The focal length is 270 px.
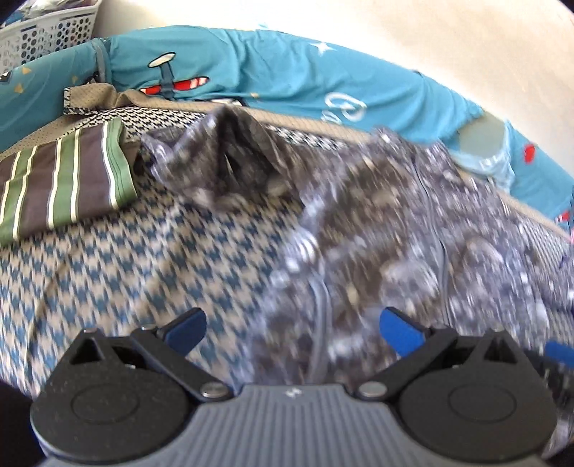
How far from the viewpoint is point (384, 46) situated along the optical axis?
429 mm

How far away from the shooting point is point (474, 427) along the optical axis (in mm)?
40

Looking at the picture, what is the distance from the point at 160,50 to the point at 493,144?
2.433 feet

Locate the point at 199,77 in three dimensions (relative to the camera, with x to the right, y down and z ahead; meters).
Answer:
(-0.186, -0.338, 0.435)

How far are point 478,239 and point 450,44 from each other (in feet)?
1.49

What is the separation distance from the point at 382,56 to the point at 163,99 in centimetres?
46.8

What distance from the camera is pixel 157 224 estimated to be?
24.1 centimetres

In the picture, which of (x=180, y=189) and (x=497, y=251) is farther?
(x=497, y=251)

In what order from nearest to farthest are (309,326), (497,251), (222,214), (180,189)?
(309,326) < (180,189) < (222,214) < (497,251)

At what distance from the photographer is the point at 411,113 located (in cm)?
43.4

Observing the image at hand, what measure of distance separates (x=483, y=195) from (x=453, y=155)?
0.12m

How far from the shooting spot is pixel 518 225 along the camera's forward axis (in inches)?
14.22

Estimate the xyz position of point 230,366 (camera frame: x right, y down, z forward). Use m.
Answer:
(-0.042, 0.082, 0.167)

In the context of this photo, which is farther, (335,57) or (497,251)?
(335,57)

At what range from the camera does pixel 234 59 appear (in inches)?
15.82

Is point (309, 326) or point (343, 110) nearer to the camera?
point (309, 326)

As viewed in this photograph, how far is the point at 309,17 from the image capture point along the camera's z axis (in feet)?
1.34

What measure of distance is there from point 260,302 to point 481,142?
0.56m

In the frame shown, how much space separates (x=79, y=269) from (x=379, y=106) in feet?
1.71

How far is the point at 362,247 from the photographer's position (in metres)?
0.24

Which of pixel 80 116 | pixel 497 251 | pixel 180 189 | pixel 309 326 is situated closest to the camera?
pixel 309 326

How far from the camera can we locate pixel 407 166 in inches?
15.34

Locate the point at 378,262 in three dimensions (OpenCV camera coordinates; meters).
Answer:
(0.079, 0.015, 0.238)
